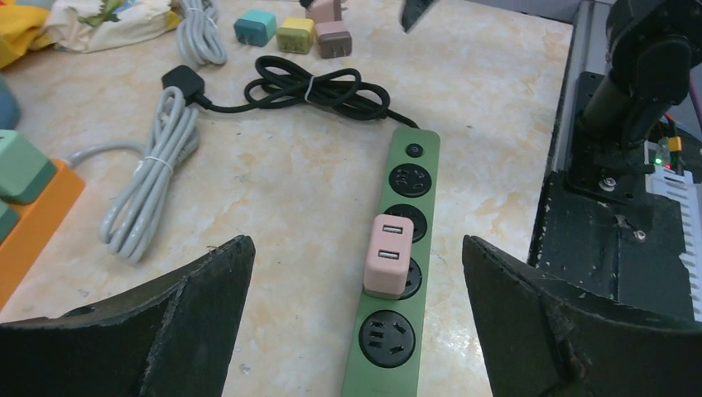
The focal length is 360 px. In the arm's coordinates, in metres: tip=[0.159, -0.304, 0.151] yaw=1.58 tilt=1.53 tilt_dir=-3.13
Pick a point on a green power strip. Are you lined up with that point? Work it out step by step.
Green power strip: at (386, 342)
Spot straight below the gripper: (358, 329)
Offset right in the image ≈ 0.018 m
Offset up in the image ≈ -0.008 m
Image right, in the arm's axes = (cos(yaw), sin(yaw)) = (cos(1.58), sin(1.58)) = (-0.009, 1.000)
Image up, in the arm's axes = (-sin(yaw), cos(yaw)) = (-1.000, -0.009)
Move = offset right · image right + offset up · image up = 0.018 · (-0.009, 1.000) + (-0.008) · (-1.000, -0.009) = (0.008, 0.018) m
New position = tip + move = (0.159, -0.304) + (0.008, 0.018) = (0.167, -0.286) m
Distance to move = √(0.008² + 0.018²) = 0.01970 m
Lined up (within 0.02 m)? 0.01970 < 0.02, so yes
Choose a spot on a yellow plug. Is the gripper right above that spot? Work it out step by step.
Yellow plug: at (674, 141)
Spot straight below the gripper: (358, 329)
Offset right in the image ≈ 0.339 m
Offset up in the image ≈ 0.209 m
Image right, in the arm's axes = (cos(yaw), sin(yaw)) = (cos(1.58), sin(1.58)) = (-0.009, 1.000)
Image up, in the arm's axes = (-sin(yaw), cos(yaw)) = (-1.000, -0.009)
Move = offset right · image right + offset up · image up = 0.339 · (-0.009, 1.000) + 0.209 · (-1.000, -0.009) = (-0.212, 0.337) m
New position = tip + move = (0.159, -0.304) + (-0.212, 0.337) = (-0.053, 0.033) m
Distance to move = √((-0.212)² + 0.337²) = 0.398 m
Lined up (within 0.02 m)? 0.398 ≥ 0.02, so no
